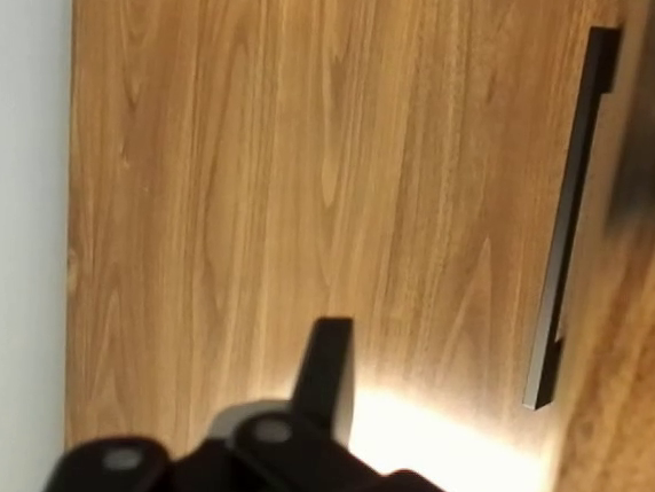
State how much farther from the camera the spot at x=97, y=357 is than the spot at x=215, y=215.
The spot at x=97, y=357 is farther by 146 millimeters.
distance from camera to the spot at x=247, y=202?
Around 669 millimeters.
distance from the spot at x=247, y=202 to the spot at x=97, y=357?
Straight line: 277 millimeters.
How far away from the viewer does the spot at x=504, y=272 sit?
Approximately 519 millimeters.
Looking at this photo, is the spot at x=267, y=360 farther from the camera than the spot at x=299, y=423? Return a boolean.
True
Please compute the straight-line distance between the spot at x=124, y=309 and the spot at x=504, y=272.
They're about 414 millimeters apart.
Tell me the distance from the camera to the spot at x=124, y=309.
Its depth is about 804 millimeters.
